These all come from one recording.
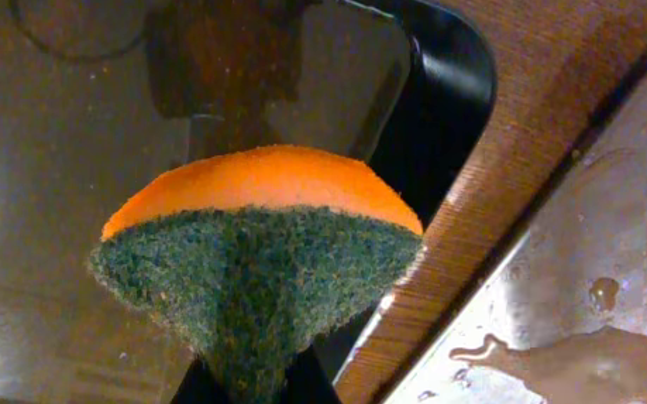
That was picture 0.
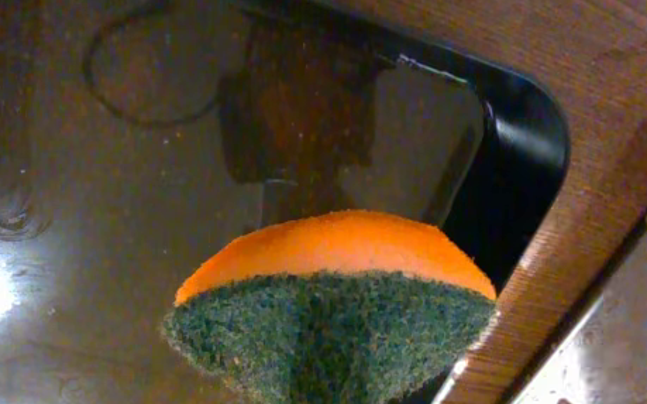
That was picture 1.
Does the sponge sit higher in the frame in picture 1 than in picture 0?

no

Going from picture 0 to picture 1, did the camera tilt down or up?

up

